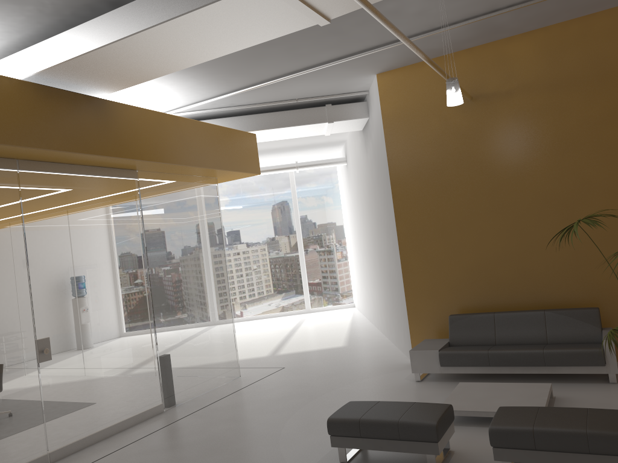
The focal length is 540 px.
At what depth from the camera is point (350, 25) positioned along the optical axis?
633cm

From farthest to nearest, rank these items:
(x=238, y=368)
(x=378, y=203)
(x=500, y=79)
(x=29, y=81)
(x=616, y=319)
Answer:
(x=378, y=203) → (x=238, y=368) → (x=500, y=79) → (x=616, y=319) → (x=29, y=81)

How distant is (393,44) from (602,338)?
4.53 meters

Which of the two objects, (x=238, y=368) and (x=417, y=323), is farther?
(x=238, y=368)

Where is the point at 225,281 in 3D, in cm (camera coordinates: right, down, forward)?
(-136, 81, 868)

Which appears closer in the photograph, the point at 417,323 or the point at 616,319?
the point at 616,319

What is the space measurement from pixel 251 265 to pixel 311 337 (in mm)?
4992

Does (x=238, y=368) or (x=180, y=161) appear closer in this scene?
(x=180, y=161)

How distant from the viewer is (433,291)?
8.00 metres

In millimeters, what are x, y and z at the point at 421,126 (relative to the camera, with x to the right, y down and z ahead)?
(1685, -1576, 8010)

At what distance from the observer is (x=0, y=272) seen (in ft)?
18.0

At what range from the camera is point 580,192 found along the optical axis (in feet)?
23.1

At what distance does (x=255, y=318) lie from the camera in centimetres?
1612

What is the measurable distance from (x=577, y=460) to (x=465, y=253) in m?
4.18

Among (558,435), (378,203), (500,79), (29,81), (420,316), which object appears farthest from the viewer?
(378,203)

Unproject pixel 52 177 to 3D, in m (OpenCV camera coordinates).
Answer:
(-2.95, -0.62, 6.15)

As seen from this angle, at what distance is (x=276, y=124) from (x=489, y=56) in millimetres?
3685

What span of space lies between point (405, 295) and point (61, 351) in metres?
4.81

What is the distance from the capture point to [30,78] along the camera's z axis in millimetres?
5547

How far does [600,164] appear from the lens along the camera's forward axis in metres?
6.91

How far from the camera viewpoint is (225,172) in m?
8.36

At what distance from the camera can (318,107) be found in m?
9.46

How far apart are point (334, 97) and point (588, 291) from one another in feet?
16.3
